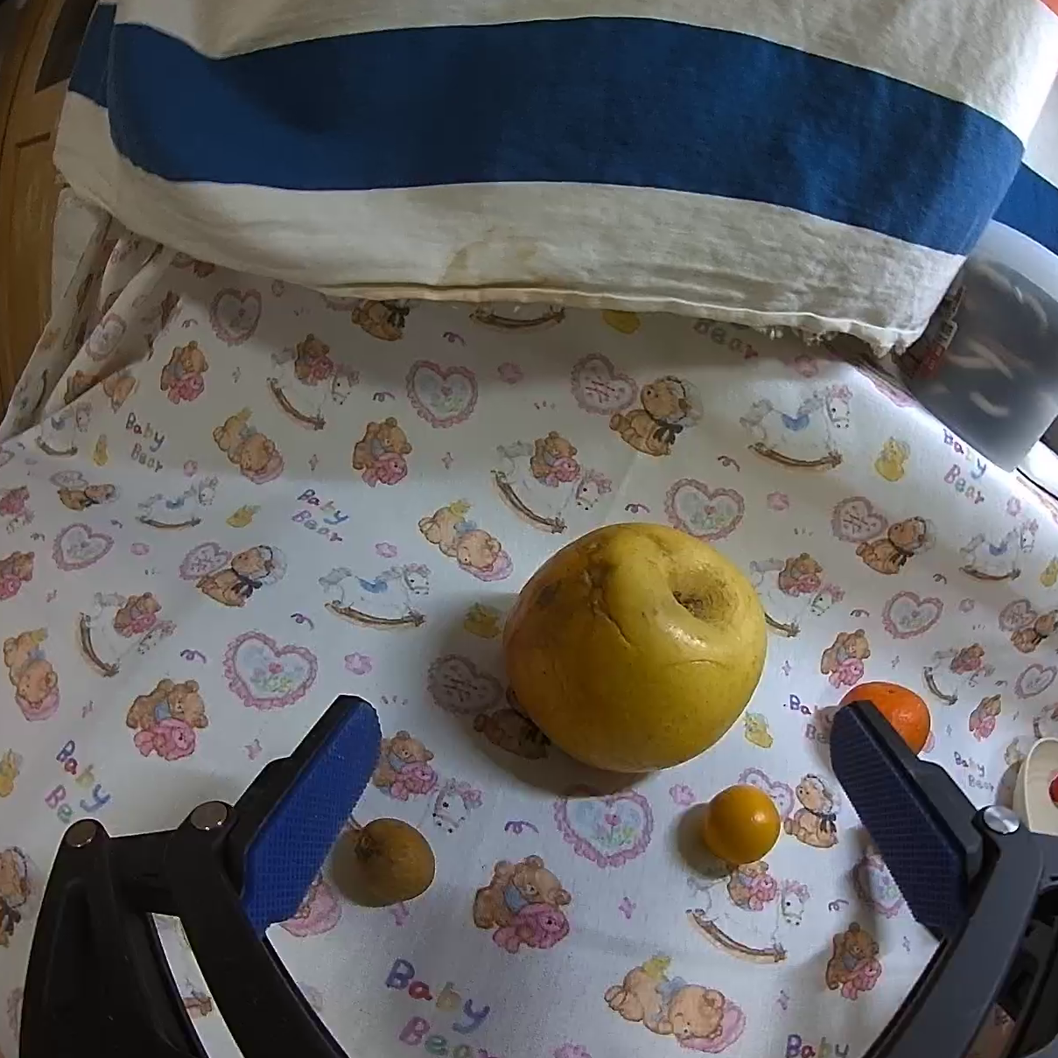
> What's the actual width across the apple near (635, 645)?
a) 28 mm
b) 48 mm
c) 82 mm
c
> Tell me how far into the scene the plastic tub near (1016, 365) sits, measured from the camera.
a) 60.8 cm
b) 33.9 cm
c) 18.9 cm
c
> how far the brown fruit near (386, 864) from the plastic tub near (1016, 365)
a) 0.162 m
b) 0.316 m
b
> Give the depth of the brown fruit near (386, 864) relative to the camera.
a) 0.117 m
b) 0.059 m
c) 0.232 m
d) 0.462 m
a
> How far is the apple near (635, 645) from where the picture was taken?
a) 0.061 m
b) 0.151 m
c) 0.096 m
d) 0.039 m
b
